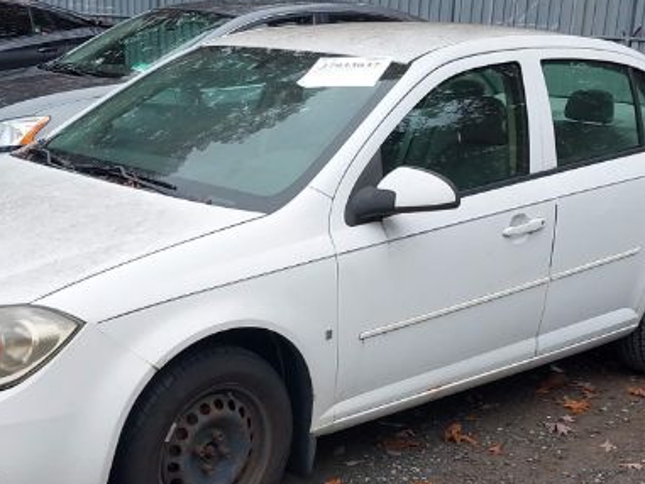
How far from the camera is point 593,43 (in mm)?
5751

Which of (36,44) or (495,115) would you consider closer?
(495,115)

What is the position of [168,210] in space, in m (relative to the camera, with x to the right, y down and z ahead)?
(-0.54, -0.11, 4.27)

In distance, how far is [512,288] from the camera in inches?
198

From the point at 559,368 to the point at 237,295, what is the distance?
2805mm

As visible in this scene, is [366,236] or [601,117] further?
[601,117]

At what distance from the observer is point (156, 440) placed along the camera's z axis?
3871 mm

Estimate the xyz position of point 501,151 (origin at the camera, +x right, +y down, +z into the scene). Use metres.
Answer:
(0.74, -0.37, 5.08)

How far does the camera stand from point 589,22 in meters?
14.9

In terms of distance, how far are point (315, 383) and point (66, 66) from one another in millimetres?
6332

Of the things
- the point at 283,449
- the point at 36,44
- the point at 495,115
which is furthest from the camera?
the point at 36,44

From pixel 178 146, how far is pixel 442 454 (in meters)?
1.70

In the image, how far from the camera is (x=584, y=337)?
5563mm

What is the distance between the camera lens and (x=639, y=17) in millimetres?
14612

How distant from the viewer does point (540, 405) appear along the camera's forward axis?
5.76 m

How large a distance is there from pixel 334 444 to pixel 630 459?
49.9 inches

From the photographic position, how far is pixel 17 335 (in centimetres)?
365

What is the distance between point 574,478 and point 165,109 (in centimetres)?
230

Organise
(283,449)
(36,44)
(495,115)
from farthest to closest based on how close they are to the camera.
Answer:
(36,44) > (495,115) > (283,449)

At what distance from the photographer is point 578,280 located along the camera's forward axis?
5.38 metres

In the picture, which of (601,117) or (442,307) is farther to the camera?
(601,117)

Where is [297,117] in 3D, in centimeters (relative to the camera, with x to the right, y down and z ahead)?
(-10, -48, 475)

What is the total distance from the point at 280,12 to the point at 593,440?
5.22 metres
